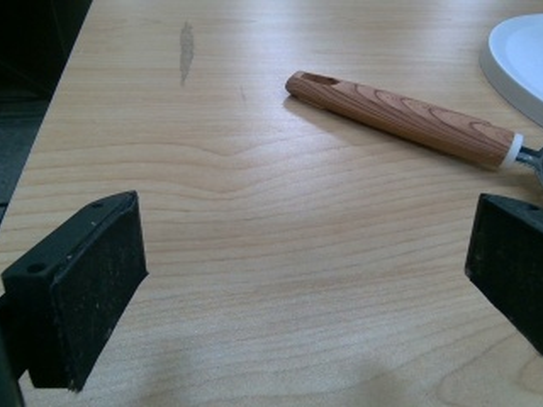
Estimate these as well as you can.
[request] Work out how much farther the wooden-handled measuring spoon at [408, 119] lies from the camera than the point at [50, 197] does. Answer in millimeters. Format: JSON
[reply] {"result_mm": 31}
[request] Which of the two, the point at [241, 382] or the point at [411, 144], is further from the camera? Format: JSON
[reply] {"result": "point at [411, 144]"}
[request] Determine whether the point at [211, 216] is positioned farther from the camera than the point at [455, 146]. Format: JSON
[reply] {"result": false}
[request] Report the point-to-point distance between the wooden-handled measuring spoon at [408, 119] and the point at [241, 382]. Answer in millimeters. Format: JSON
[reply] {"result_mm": 144}
